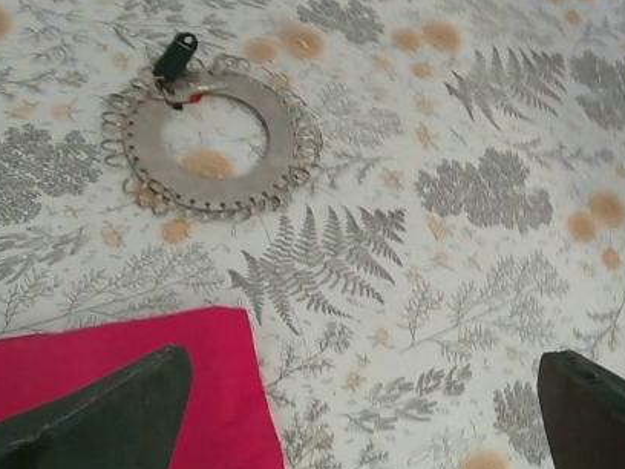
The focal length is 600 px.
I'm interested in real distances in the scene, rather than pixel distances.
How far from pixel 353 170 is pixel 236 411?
227mm

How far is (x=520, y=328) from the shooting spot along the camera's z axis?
46.5 centimetres

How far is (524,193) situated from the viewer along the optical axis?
1.743 feet

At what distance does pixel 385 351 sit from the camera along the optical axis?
1.443 feet

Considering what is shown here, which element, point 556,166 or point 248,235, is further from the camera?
point 556,166

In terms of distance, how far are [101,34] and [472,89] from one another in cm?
33.7

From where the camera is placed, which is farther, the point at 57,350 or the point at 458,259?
the point at 458,259

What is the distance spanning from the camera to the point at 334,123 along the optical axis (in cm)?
53.5

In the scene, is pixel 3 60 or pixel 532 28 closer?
pixel 3 60

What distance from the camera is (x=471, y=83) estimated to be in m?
0.586

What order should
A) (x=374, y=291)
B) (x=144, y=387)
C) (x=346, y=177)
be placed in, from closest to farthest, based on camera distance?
1. (x=144, y=387)
2. (x=374, y=291)
3. (x=346, y=177)

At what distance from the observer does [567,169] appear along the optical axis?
1.818 feet

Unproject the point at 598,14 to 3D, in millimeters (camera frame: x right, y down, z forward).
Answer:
(329, -254, 675)

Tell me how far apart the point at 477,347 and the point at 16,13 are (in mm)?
467

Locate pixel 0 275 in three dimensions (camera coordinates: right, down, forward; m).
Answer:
(-0.211, 0.029, 0.425)

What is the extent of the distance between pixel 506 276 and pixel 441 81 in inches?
8.19

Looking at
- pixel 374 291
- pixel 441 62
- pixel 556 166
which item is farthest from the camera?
pixel 441 62

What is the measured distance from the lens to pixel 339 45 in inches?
22.86

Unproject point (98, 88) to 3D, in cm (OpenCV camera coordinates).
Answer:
(-17.1, -11.7, 51.2)

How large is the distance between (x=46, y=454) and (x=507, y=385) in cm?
41.0

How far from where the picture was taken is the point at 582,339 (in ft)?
1.540

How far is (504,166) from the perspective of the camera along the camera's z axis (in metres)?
0.543

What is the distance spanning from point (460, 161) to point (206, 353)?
0.937ft
